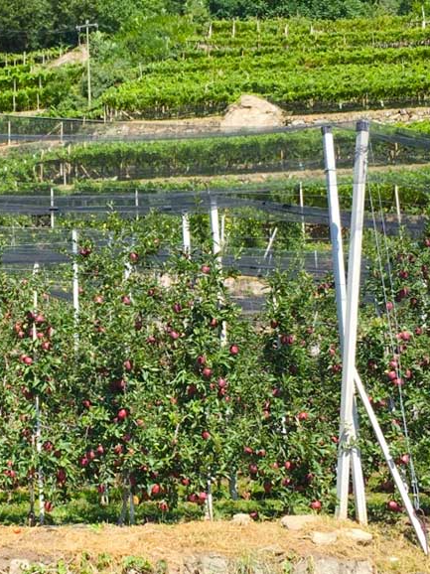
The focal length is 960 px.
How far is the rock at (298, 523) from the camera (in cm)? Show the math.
Endpoints: (279, 522), (317, 520)
Actual size ≈ 36.1 cm
Size in the image = √((317 - 279)² + (522 - 520)²) = 38 px
Depth = focal length · actual size / size in the image = 960 · 36.1 / 38 = 912.0 cm
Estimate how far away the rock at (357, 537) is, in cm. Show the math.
Endpoints: (344, 530), (372, 541)
Actual size ≈ 26.9 cm
Size in the image = √((372 - 344)² + (541 - 530)²) = 30 px
Depth = focal length · actual size / size in the image = 960 · 26.9 / 30 = 860.8 cm
